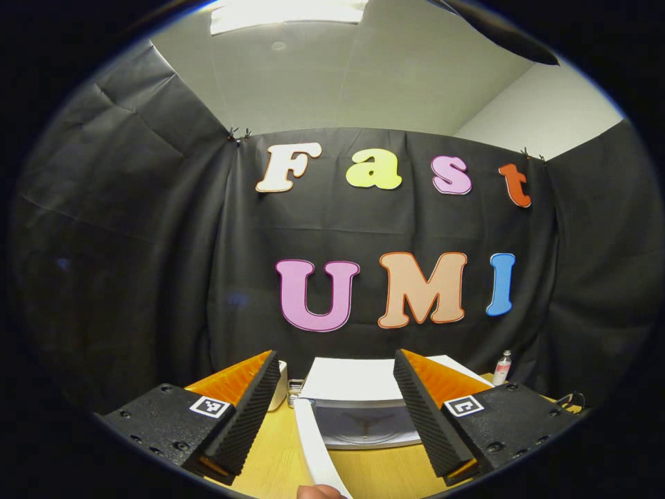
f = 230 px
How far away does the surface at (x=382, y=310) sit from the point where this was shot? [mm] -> 727 mm.
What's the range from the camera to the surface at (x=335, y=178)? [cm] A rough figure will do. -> 89 cm.
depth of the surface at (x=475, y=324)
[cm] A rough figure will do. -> 69 cm.
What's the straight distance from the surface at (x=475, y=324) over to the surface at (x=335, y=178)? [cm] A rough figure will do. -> 89 cm.
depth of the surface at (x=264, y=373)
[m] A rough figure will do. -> 0.11 m.
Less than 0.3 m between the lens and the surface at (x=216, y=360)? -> No.
